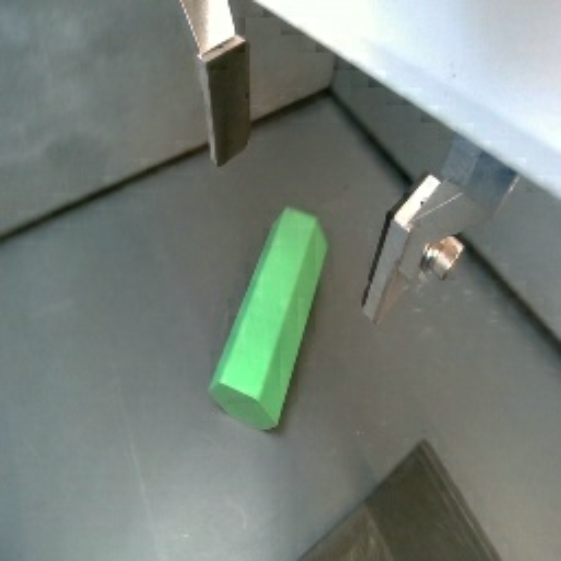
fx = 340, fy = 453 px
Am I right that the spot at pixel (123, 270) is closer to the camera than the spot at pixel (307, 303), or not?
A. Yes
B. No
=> B.
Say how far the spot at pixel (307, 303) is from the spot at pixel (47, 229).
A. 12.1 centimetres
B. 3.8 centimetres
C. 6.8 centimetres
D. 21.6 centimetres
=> D.
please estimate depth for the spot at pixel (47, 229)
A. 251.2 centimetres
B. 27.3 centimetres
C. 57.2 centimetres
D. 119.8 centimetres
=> B.
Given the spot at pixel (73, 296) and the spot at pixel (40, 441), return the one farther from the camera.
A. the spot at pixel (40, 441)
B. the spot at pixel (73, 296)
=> B.
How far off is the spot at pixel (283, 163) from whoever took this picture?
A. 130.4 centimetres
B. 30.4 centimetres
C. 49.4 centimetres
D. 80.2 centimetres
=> B.
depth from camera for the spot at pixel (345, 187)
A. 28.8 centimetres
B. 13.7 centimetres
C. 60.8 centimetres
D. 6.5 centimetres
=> A.
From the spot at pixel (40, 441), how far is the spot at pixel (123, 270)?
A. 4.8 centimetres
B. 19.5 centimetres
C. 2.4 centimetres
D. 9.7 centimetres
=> D.
